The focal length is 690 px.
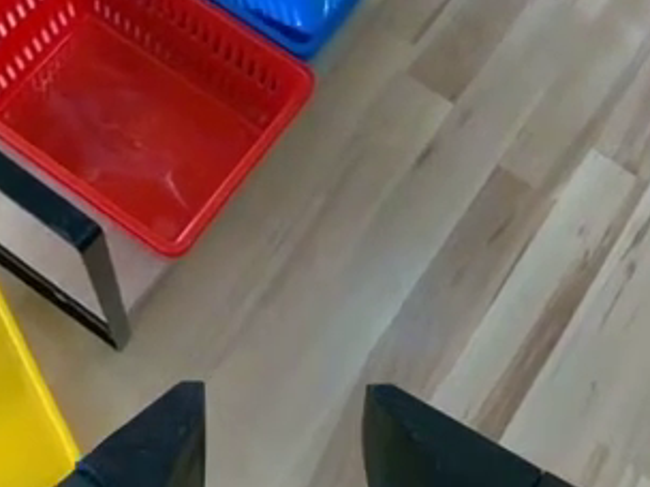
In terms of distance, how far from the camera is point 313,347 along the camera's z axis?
0.406 metres

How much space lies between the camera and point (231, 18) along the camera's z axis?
340 millimetres

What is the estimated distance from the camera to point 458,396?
413 mm

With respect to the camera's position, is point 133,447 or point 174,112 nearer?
point 133,447

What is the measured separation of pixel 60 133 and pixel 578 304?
1.063 ft

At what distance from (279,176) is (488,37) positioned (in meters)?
0.183

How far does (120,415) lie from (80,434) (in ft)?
0.081

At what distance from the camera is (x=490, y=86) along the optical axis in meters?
0.491

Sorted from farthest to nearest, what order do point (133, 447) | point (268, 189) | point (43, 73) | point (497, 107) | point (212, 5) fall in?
point (497, 107)
point (268, 189)
point (43, 73)
point (212, 5)
point (133, 447)

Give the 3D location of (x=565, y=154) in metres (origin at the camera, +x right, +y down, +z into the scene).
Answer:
(0.155, -0.057, 0.483)

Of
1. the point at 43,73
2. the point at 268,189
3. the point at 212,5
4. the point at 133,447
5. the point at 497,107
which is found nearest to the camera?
the point at 133,447

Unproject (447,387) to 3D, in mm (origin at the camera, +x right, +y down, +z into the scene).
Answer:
(70, 85, 413)

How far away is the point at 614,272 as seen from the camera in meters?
0.460

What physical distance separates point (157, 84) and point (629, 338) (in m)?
0.322

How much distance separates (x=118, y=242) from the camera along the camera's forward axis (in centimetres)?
35.6

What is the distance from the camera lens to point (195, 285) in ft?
1.327

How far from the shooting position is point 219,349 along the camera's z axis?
0.395 m

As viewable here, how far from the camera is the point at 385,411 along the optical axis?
0.313ft

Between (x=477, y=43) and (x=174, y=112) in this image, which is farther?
(x=477, y=43)

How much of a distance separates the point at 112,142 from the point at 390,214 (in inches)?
6.93

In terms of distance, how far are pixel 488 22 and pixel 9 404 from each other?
402mm

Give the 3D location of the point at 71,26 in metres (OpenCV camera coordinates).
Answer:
(-0.144, -0.123, 0.386)

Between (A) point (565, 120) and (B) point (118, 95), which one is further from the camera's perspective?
(A) point (565, 120)
